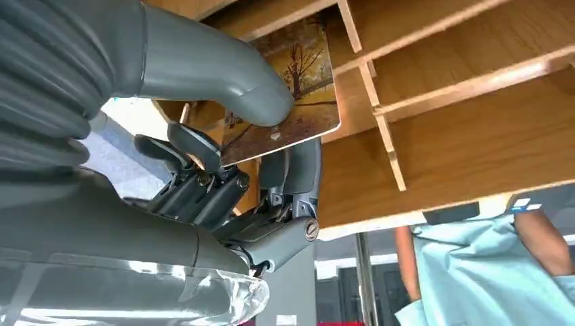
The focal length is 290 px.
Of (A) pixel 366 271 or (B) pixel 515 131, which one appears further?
(A) pixel 366 271

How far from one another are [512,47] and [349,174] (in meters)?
0.111

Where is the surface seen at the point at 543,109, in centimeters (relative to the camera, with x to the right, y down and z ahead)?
(13.6, -3.0, 15.5)

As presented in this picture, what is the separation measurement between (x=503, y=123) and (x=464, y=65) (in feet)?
0.186

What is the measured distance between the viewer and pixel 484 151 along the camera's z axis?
160mm

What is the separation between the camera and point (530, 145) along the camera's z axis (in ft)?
0.489

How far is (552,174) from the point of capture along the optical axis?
13.7cm

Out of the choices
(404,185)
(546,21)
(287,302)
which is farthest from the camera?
(287,302)

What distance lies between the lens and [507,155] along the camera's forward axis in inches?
6.00

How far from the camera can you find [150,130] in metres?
0.288

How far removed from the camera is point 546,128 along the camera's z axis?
149 mm

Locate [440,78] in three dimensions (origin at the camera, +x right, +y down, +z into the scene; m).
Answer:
(0.070, -0.040, 0.133)

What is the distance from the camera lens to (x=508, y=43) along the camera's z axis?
0.124 metres

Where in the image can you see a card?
[299, 88]

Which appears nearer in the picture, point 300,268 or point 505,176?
point 505,176

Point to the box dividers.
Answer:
[380, 109]

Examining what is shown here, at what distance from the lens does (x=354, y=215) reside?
0.600 ft

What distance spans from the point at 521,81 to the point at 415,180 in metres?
0.084

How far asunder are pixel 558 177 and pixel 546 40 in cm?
6.3
